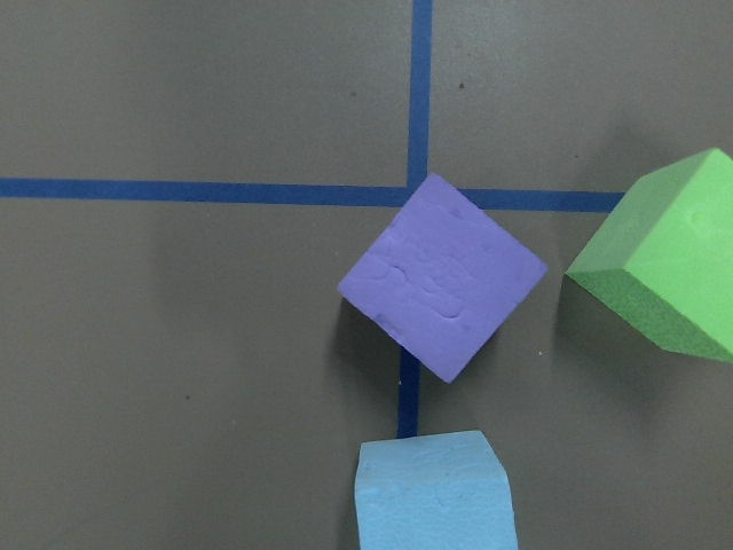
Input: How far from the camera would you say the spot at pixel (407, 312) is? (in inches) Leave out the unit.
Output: 8.1
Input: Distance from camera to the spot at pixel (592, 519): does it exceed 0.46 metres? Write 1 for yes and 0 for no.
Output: 0
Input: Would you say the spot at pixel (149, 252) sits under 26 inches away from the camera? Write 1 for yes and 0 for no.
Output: 1
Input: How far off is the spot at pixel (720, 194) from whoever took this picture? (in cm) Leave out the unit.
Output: 20.2
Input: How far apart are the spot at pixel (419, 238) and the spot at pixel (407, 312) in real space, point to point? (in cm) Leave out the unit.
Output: 2.9
